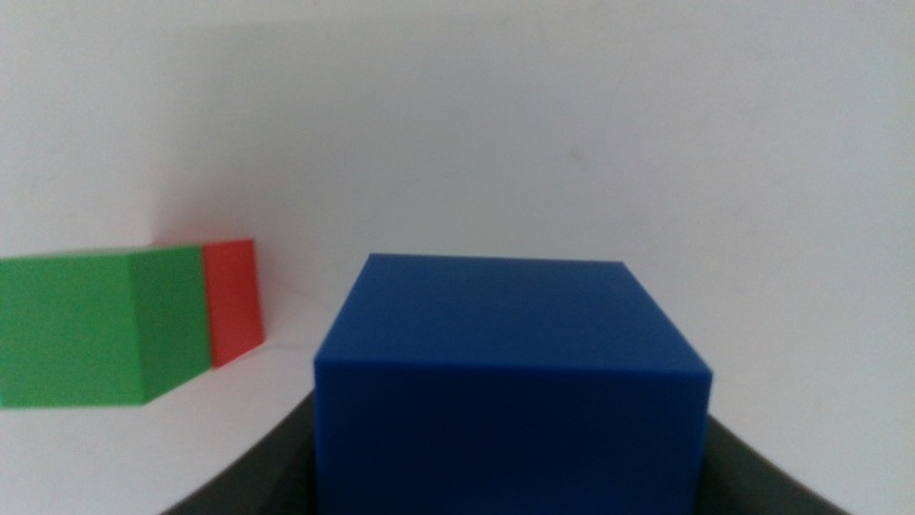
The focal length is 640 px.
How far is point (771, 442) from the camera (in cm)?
28.4
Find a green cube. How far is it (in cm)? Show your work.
Pixel: (103, 309)
Edge pixels: (99, 251), (106, 404)
Apparent span = √((106 − 99)² + (404 − 251)²) = 153 px
True span ≈ 4.5 cm
Depth = focal length × true span ÷ apparent span = 640 × 4.5 ÷ 153 = 18.8 cm
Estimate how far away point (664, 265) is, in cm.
28.3
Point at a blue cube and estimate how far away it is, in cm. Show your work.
Pixel: (512, 378)
Edge pixels: (316, 384), (709, 384)
Apparent span = 709 − 316 = 393 px
True span ≈ 5.2 cm
Depth = focal length × true span ÷ apparent span = 640 × 5.2 ÷ 393 = 8.5 cm
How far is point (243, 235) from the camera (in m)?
0.292
